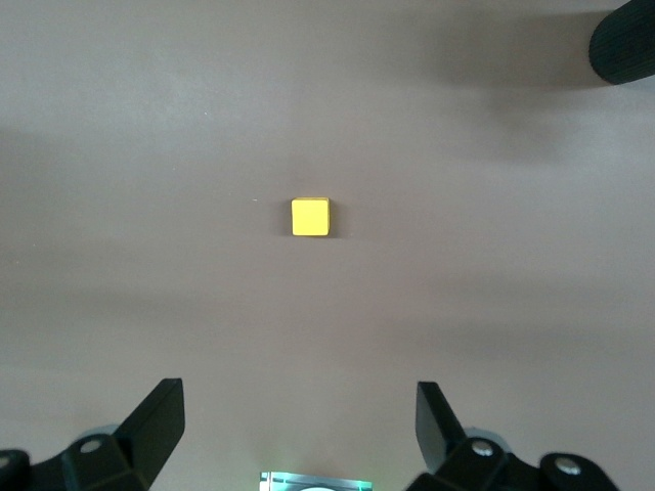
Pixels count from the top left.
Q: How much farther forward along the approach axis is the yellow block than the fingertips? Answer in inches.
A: 15.6
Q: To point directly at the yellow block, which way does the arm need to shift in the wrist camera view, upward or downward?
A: up
